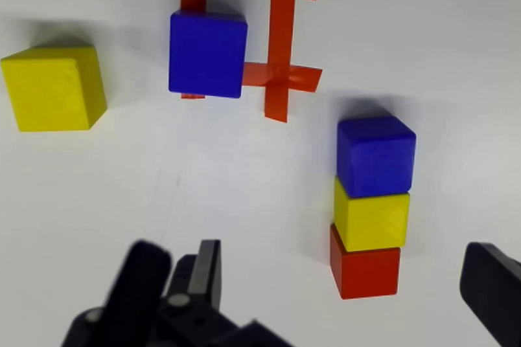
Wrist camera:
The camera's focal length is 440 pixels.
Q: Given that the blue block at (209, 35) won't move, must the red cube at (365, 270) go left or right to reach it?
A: Left.
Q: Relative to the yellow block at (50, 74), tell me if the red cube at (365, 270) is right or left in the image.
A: Right.
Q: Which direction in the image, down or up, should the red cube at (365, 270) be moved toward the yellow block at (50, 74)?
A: Up.
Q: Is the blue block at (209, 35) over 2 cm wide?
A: Yes.
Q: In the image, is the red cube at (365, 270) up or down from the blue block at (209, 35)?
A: Down.
